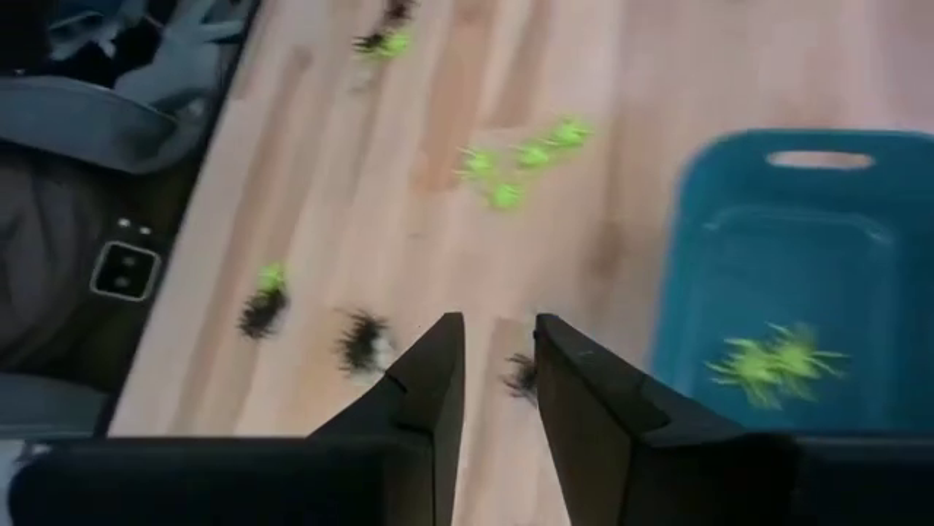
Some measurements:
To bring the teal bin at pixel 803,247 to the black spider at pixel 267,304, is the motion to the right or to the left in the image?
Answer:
left
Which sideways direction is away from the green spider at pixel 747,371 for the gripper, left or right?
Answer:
left
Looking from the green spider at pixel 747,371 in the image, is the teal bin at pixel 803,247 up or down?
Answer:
up
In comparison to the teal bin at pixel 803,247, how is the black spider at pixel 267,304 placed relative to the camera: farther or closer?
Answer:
farther
